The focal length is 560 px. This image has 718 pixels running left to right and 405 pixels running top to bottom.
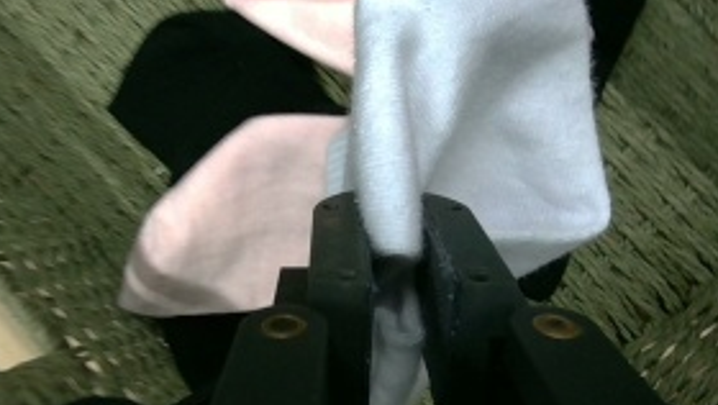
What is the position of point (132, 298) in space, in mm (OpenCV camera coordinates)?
(-89, 38, 213)

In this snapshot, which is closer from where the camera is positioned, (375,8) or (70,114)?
(375,8)

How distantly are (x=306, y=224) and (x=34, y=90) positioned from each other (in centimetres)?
14.0

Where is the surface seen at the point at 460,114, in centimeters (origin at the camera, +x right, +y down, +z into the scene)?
(1.7, -1.5, 9.4)

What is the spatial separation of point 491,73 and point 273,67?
0.15 m

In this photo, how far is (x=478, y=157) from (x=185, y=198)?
0.436 ft

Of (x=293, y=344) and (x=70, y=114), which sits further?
(x=70, y=114)

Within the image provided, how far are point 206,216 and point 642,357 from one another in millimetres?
172

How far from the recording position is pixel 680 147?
0.744 feet

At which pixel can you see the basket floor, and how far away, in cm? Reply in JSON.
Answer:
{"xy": [88, 21], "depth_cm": 24.1}

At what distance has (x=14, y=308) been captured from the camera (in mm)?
170

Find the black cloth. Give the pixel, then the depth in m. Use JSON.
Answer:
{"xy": [206, 78], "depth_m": 0.226}

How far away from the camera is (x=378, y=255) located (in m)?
0.09

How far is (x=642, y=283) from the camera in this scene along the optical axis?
0.751ft

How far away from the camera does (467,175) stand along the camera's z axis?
102 millimetres

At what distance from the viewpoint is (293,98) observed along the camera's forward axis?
22.4 cm

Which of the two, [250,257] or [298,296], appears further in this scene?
[250,257]

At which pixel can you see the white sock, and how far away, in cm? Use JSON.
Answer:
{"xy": [475, 90], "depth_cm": 9.3}

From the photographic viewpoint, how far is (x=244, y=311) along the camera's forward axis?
0.22 metres

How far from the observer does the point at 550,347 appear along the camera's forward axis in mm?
66
